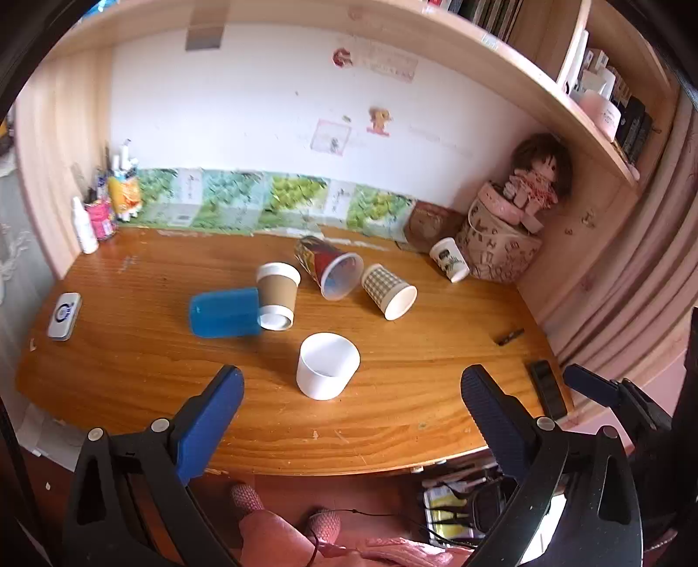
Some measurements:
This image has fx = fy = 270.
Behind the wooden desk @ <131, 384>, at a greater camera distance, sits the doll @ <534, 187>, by 23.2 centimeters.
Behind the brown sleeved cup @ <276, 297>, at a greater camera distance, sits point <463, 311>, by 17.2 centimeters.
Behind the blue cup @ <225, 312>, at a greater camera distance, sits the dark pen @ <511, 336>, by 17.8 centimeters.
